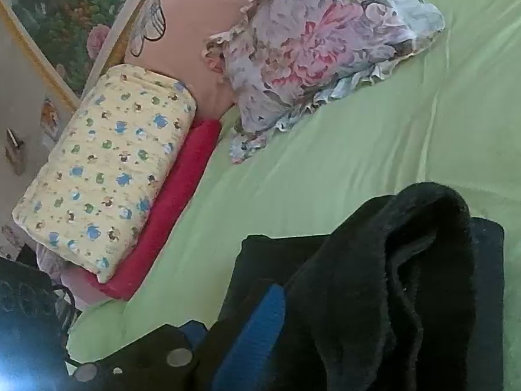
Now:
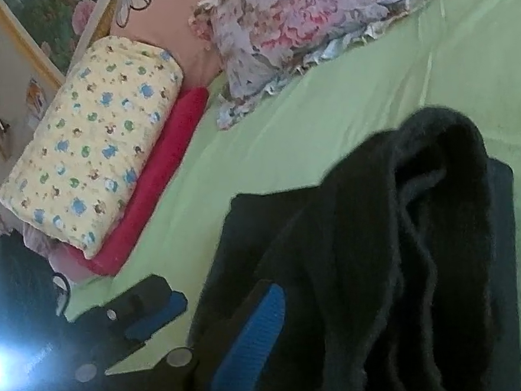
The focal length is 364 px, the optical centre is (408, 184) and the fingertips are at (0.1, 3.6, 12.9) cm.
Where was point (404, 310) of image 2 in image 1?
[393, 364]
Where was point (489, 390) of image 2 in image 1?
out of view
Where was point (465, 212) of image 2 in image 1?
[450, 275]
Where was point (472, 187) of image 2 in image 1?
[458, 254]
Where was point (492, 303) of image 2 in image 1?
[473, 358]
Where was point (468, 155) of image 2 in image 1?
[454, 226]
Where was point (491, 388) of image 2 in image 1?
out of view
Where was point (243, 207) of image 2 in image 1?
[253, 250]
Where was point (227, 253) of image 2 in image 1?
[237, 291]
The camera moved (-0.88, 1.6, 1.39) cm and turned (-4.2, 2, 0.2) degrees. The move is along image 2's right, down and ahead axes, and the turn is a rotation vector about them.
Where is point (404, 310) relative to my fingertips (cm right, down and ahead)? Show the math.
In image 1: (393, 364)
Lens distortion: noticeable, but triangulation still works here
Without the rotation = (393, 364) rotated by (4.2, -2, -0.2) degrees = (382, 332)
Shift in x = 382 - 404 = -22 px
Pixels from centre = 382 - 408 = -26 px
Depth = (focal length * move right - pixels from centre * move ahead) / shift = (364 * (-0.88) - (-26) * 1.39) / (-22) = (-320.32 - (-36.14)) / (-22) = -284.18 / (-22) = 12.9 cm
Right of the camera ≈ -0.1 cm
Down from the camera ≈ 4.7 cm
From the fingertips = (right, down, depth) - fingertips = (-0.1, 4.7, 12.9) - (0.1, 3.6, 12.9) = (-0.2, 1.1, 0.0) cm
Between the fingers? yes
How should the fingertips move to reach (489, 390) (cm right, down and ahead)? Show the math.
In image 1: out of view, so can't triangulate
Depth ≈ 11.4 cm
Right of the camera ≈ 2.9 cm
Down from the camera ≈ 7.4 cm
From the fingertips = (right, down, depth) - fingertips = (2.9, 7.4, 11.4) - (0.1, 3.6, 12.9) = (2.8, 3.8, -1.5) cm
Between the fingers? no
